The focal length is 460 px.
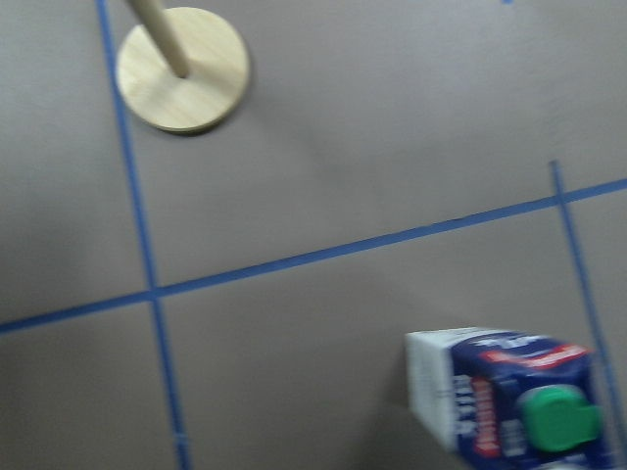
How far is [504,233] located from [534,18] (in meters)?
0.223

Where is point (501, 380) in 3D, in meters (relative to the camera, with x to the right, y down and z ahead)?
(0.103, 0.079, 0.252)

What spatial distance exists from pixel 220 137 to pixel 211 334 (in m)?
0.189

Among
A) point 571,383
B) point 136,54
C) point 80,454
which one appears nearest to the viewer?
point 571,383

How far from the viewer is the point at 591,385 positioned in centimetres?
24.3

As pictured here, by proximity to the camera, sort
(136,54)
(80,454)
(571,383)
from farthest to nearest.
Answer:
1. (136,54)
2. (80,454)
3. (571,383)

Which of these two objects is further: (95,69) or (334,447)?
(95,69)

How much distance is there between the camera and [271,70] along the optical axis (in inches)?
17.76

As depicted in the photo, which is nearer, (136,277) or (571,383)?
(571,383)

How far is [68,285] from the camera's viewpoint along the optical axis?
16.82 inches

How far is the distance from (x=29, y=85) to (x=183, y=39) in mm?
159

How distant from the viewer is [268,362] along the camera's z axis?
1.384 ft

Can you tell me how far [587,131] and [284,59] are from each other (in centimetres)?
30.7

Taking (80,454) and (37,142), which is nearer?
(80,454)

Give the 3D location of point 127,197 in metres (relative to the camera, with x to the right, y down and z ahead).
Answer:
(-0.178, -0.039, 0.436)

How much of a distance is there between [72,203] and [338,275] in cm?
26.3

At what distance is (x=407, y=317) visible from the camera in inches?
16.81

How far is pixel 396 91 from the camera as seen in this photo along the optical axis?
449mm

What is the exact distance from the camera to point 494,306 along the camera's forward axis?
42.9cm

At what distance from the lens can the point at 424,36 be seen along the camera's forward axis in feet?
1.495

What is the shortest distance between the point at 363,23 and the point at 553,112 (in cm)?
20.7

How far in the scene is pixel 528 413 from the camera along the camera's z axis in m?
0.237

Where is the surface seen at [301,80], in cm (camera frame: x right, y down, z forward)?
(-1.3, -15.5, 45.0)
